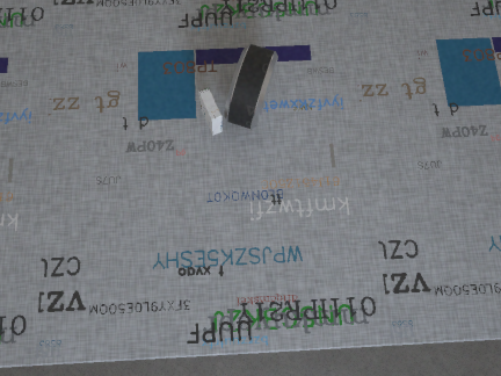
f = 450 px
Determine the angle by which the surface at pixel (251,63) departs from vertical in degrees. around 82°
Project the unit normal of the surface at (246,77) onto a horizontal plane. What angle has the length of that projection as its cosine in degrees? around 76°
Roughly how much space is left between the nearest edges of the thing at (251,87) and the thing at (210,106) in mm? around 4 mm
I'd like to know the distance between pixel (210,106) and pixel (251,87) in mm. around 51 mm
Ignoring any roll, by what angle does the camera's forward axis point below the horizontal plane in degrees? around 78°
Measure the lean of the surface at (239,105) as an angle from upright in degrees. around 37°
